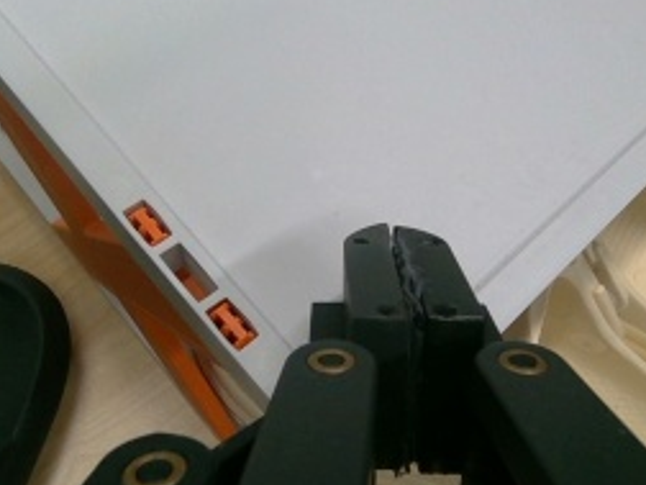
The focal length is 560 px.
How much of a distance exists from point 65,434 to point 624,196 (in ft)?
0.79

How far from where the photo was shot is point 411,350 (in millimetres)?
80

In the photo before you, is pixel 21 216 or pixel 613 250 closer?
pixel 21 216

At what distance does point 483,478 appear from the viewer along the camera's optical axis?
7.6cm

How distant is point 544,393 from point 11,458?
22.2cm

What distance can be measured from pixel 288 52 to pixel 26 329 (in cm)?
17.7

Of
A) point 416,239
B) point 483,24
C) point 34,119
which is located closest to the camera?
point 416,239

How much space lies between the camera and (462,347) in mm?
79

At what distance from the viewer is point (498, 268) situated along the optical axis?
11.3cm

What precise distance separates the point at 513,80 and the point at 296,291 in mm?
82

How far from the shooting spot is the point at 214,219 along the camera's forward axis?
116mm

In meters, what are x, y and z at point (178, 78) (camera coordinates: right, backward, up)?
(-0.033, -0.130, 0.038)

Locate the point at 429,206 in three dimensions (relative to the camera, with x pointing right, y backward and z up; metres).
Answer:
(0.024, -0.126, 0.008)

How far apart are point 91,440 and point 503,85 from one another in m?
0.22

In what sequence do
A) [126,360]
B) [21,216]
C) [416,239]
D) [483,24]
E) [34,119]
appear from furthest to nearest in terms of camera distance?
[21,216] → [126,360] → [483,24] → [34,119] → [416,239]

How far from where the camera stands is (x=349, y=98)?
135 millimetres

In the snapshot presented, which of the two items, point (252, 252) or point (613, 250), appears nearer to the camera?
point (252, 252)

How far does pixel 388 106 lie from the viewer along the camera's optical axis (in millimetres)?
136

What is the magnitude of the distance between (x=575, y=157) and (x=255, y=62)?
0.08 m

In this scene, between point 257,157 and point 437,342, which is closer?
point 437,342

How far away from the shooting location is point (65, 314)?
257 mm

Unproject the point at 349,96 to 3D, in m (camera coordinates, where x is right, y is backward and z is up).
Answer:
(0.007, -0.135, 0.035)

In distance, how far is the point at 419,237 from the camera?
0.322 feet
